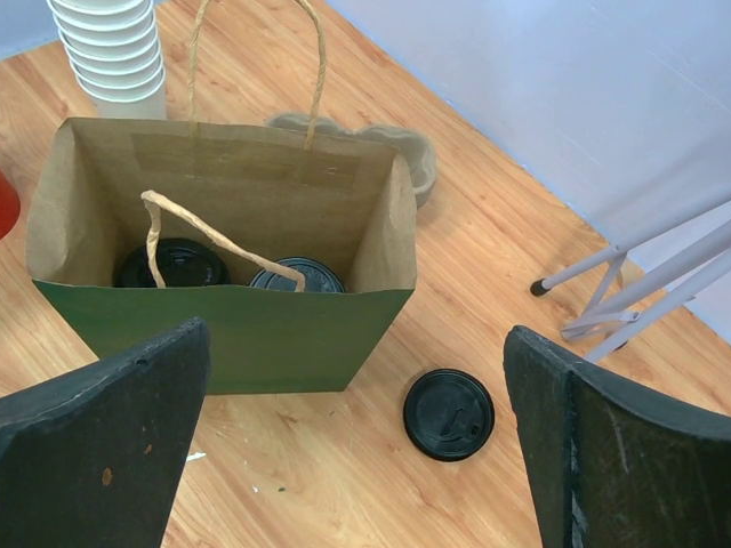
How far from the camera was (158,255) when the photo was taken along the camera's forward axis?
41.4 centimetres

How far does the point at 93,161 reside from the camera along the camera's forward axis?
0.326m

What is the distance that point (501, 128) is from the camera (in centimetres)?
72.7

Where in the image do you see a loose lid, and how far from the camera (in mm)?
[449,413], 514 mm

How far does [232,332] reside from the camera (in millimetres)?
329

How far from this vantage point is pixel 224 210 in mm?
394

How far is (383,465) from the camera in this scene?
50.3 cm

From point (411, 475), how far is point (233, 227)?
306mm

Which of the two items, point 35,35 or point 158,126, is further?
point 35,35

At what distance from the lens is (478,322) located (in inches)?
23.65

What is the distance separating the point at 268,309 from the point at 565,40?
1.706 feet

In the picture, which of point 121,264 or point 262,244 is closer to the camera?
point 121,264

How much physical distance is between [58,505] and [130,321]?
0.781 ft

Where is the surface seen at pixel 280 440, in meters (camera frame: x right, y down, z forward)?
(-0.085, 0.167, 0.494)

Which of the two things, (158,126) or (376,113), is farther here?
(376,113)

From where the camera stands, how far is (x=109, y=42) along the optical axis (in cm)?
45.1

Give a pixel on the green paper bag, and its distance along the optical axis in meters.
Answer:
(239, 337), 0.340 meters

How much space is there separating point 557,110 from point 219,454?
23.07 inches

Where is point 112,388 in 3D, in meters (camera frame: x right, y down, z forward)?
(-0.049, 0.022, 0.096)
